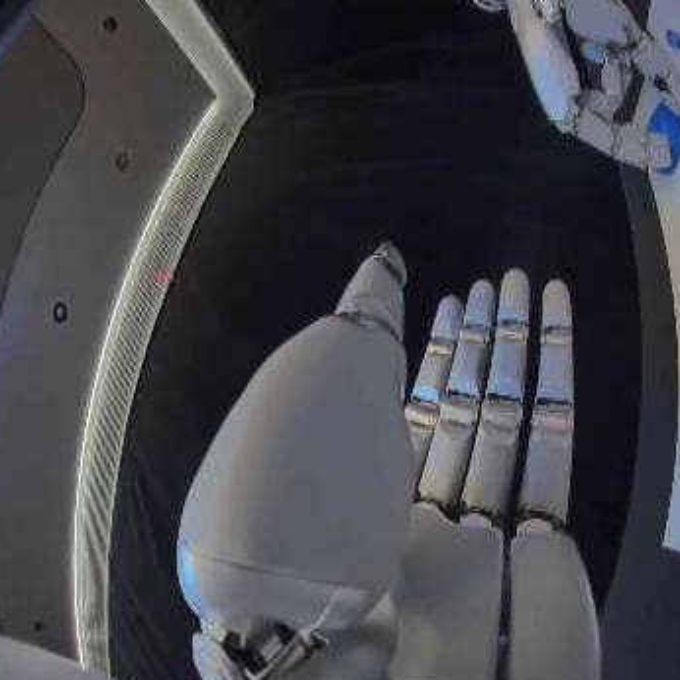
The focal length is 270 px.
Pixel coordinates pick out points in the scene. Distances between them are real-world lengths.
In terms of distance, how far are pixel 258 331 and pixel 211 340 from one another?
0.223m

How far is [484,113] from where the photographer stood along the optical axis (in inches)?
29.57

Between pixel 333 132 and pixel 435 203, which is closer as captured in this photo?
pixel 435 203

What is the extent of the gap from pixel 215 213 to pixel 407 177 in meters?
0.882

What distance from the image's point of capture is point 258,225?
996mm

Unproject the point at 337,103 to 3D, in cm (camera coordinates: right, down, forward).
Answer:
(-2.9, -88.4, 107.3)

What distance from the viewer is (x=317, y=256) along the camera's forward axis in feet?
2.739

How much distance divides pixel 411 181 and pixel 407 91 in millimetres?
469

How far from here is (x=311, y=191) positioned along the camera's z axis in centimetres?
94.1

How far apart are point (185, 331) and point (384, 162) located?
0.914 m

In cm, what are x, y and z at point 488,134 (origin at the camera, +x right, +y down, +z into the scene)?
(49.5, -56.9, 72.7)

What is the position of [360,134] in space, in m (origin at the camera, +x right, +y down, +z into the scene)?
(0.071, -0.652, 0.947)

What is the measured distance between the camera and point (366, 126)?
950 millimetres

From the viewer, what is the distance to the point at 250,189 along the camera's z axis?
3.580 feet

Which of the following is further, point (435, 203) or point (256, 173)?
point (256, 173)

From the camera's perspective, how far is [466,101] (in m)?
0.802

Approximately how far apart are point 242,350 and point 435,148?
33.24 inches

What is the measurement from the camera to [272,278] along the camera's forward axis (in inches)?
34.60

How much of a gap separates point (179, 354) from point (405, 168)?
1.005m

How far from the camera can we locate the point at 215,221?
3.698ft
